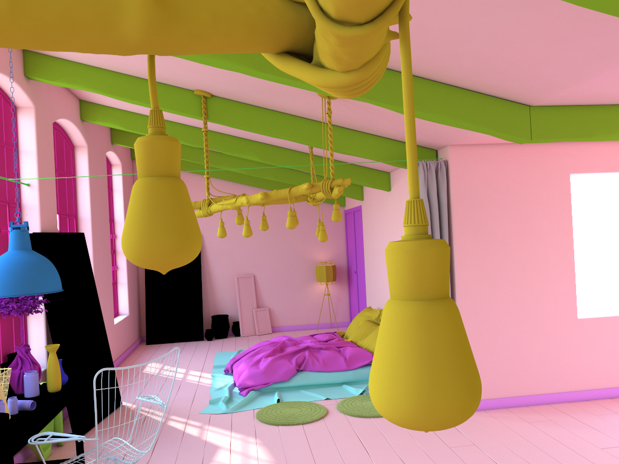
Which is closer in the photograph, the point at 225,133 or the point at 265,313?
the point at 225,133

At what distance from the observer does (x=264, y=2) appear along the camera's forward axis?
688 mm

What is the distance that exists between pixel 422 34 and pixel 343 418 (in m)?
4.10

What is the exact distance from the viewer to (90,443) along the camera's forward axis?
5.47m

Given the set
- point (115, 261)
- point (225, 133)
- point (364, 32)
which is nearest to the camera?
point (364, 32)

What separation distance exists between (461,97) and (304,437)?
3526 mm

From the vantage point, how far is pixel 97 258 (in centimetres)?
814

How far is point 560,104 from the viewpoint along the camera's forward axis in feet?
13.8

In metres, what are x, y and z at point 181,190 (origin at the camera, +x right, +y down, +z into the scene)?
(-0.16, -0.06, 0.68)

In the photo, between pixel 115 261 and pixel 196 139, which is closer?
pixel 196 139

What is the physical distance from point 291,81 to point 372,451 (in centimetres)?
334

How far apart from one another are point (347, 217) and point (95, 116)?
575cm

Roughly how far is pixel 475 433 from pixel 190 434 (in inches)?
114

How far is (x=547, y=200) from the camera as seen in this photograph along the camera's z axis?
603cm

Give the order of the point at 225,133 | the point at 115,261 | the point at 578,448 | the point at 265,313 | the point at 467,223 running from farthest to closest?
the point at 265,313
the point at 115,261
the point at 225,133
the point at 467,223
the point at 578,448

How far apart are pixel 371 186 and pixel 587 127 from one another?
415 centimetres

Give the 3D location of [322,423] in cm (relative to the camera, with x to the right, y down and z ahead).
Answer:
(14, 198, 574)

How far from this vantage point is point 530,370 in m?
5.98

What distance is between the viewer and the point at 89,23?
59 centimetres

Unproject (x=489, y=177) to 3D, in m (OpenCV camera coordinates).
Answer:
(1.99, -0.67, 5.94)

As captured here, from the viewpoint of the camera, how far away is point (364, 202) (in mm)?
9981

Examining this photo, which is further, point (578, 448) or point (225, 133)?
point (225, 133)

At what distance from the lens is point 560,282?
6.03m
